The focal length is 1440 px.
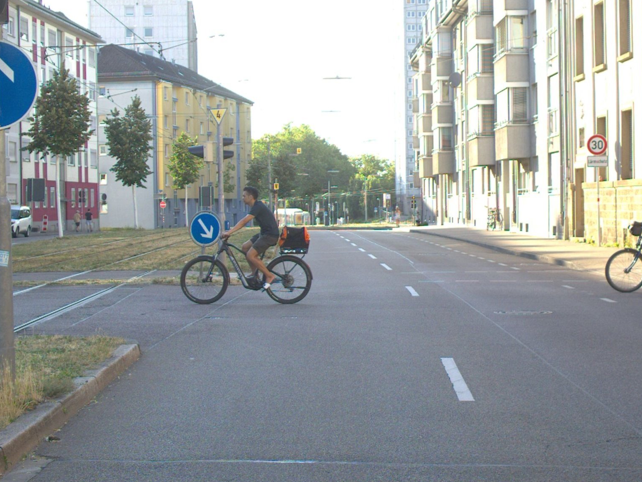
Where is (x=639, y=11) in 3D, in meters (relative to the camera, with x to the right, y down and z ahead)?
(8.87, -6.35, 40.26)

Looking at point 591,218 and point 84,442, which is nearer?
point 84,442

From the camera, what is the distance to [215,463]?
27.5 ft

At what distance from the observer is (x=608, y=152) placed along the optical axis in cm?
4145

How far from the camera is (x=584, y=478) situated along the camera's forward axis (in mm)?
8059

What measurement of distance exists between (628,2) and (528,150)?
15.4m

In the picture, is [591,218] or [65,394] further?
[591,218]

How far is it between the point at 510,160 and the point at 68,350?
174ft

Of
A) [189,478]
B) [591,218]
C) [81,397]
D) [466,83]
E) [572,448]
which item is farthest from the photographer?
[466,83]

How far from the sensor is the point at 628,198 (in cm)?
4086

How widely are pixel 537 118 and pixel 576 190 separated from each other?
304 inches

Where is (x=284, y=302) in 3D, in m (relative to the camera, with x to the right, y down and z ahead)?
(-0.53, 0.91, 21.41)

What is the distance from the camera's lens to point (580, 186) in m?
47.7

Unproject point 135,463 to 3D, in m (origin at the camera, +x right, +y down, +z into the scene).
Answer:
(-1.09, 1.30, 8.49)

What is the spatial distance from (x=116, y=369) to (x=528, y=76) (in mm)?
45472

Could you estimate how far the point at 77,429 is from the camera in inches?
377

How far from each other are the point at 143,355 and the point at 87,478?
18.1 ft

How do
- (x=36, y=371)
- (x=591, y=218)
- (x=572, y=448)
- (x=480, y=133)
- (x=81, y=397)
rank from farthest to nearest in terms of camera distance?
1. (x=480, y=133)
2. (x=591, y=218)
3. (x=36, y=371)
4. (x=81, y=397)
5. (x=572, y=448)

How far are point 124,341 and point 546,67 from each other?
140 feet

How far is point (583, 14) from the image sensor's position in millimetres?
47392

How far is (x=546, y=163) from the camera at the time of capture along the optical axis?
55363 millimetres

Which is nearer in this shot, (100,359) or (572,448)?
(572,448)

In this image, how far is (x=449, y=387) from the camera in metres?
11.9
